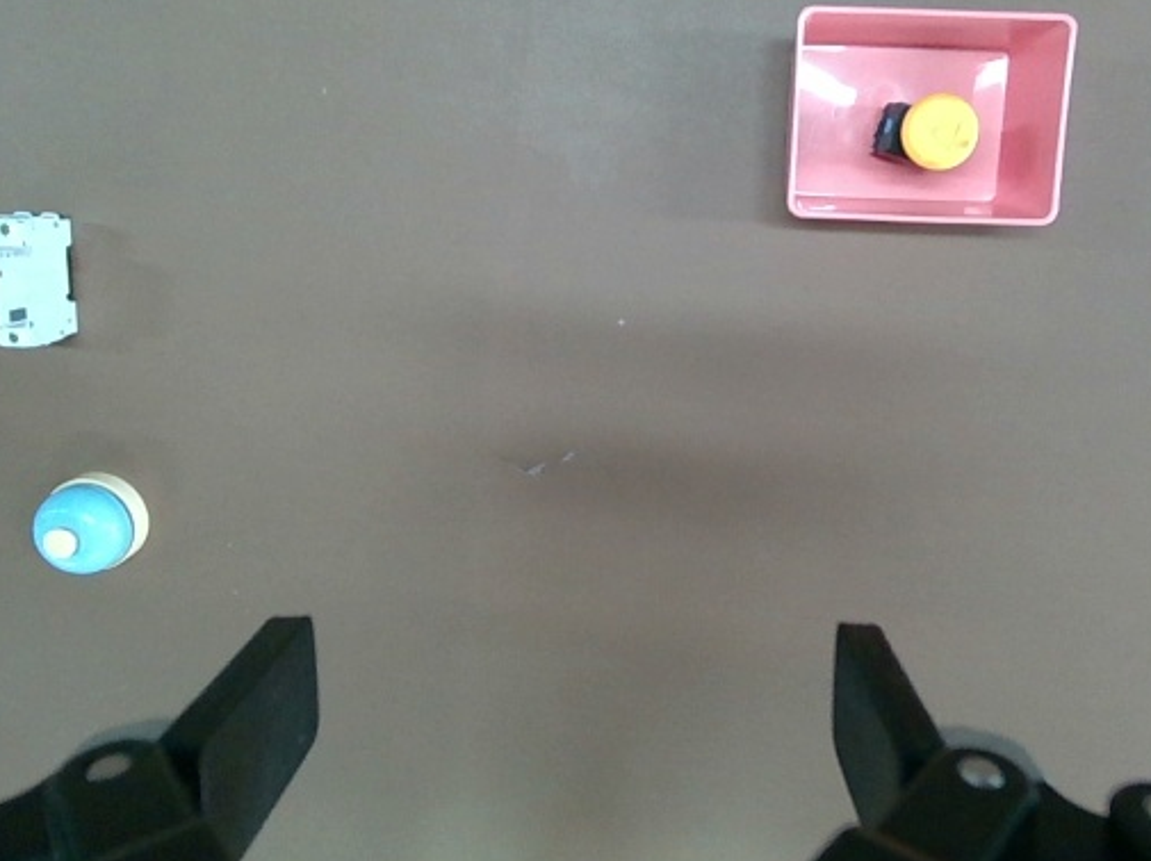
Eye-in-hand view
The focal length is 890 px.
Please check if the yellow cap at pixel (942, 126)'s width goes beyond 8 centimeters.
No
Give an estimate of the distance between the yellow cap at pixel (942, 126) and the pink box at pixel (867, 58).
Around 9 centimeters
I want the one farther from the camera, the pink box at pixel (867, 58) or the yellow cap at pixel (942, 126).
The pink box
